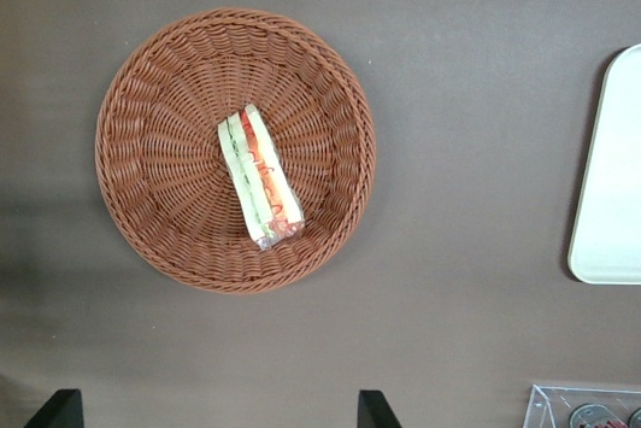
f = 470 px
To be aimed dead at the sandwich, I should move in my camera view up.
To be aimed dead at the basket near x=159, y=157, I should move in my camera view up.
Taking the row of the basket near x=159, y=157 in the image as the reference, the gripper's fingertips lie below it.
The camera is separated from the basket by 53.3 cm.
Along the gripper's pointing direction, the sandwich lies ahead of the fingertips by 30.5 cm.
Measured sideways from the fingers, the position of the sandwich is 1.4 cm right.
